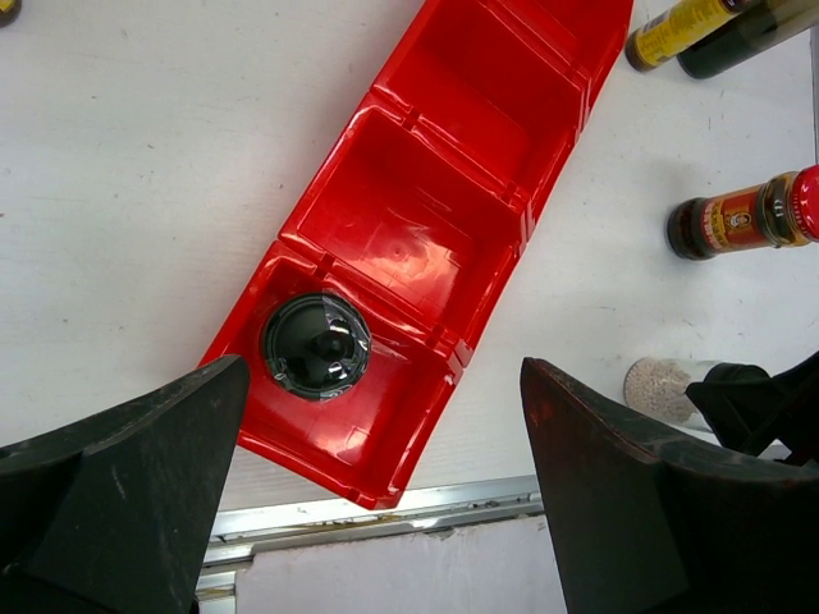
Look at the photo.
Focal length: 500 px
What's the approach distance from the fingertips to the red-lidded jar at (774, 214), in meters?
The red-lidded jar at (774, 214) is 0.26 meters ahead.
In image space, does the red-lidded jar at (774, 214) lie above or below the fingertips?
The red-lidded jar at (774, 214) appears above the fingertips in the picture.
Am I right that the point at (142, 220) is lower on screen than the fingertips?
No.
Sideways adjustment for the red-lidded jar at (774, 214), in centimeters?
Probably 33 centimeters to the right.
